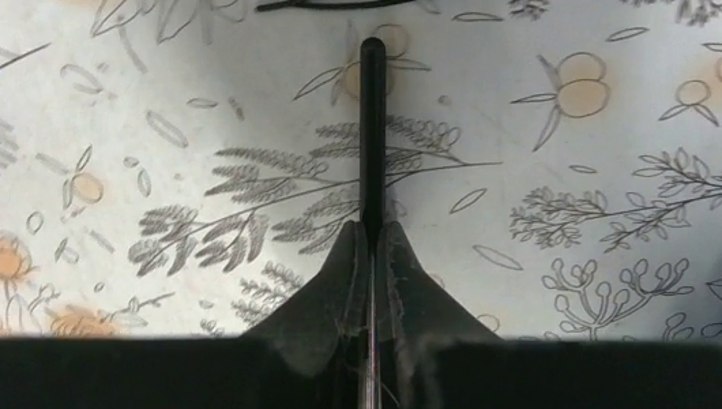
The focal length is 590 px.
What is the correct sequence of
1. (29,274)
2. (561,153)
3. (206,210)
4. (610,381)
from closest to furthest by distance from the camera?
(610,381) → (561,153) → (206,210) → (29,274)

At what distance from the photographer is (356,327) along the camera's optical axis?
0.277ft

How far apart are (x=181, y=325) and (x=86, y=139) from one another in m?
0.066

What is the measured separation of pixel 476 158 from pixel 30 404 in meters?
0.118

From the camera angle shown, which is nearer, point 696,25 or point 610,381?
point 610,381

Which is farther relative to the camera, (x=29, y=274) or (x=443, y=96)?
(x=29, y=274)

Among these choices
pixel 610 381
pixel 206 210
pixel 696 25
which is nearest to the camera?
pixel 610 381

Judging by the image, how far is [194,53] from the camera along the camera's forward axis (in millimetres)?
139

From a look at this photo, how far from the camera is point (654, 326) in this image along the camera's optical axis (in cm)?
15.5

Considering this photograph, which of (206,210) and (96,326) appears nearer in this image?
(206,210)

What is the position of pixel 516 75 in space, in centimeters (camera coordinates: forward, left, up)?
(12.6, -3.4, 2.8)

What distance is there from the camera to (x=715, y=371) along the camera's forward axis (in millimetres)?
33

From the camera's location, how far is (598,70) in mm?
122

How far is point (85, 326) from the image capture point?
0.200 meters

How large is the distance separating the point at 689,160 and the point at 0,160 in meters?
0.181

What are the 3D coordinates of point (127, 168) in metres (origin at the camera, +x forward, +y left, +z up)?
(0.162, 0.063, 0.010)

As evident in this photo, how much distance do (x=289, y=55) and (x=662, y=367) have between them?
11.6 cm

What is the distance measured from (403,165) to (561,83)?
1.64 inches

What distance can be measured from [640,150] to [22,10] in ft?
0.494

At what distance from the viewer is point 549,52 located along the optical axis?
0.122 m

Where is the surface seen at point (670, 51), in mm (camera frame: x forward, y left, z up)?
(117, -64, 32)

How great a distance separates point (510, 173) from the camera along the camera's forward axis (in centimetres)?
14.0

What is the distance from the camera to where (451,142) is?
13.8cm
